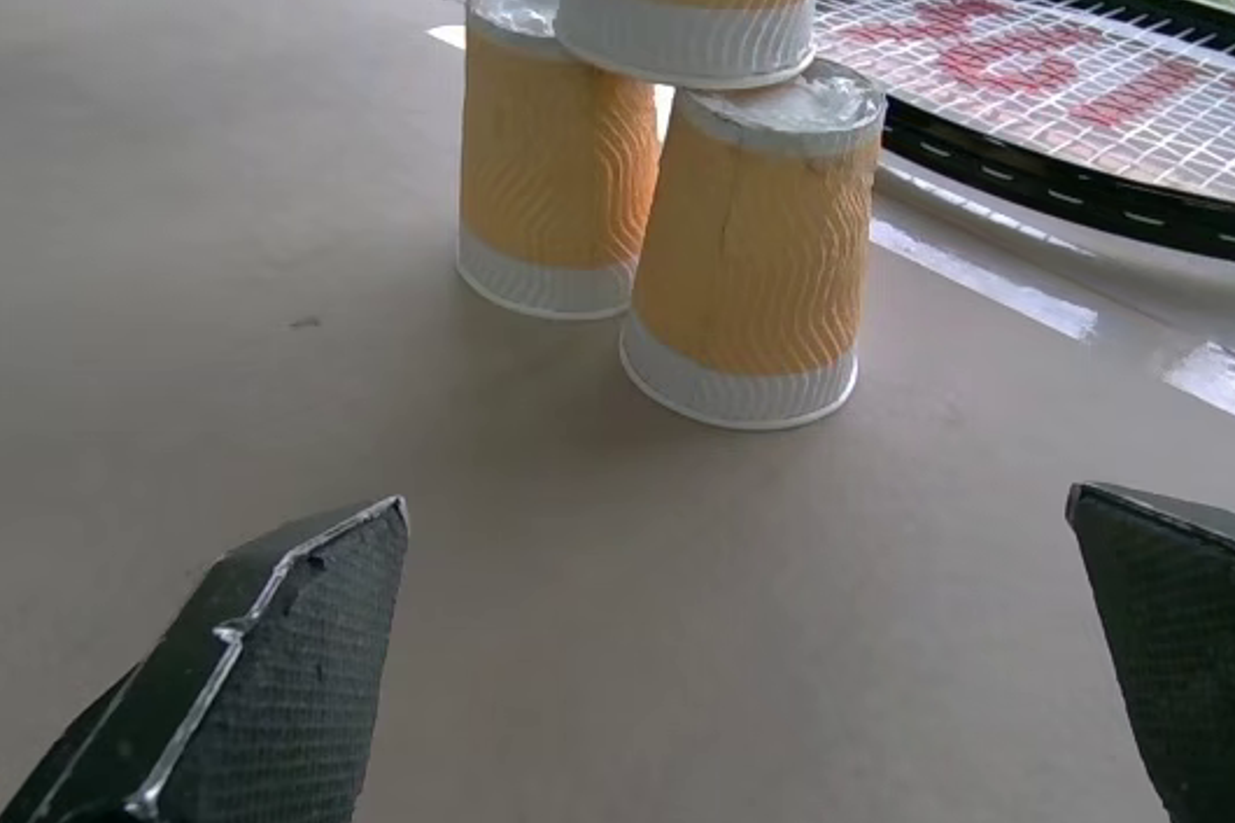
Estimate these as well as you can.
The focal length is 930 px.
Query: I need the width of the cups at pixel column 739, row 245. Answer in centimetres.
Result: 5.9 centimetres
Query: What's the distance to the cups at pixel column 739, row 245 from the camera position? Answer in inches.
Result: 9.2 inches
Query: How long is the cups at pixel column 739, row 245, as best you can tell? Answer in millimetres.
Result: 89 millimetres
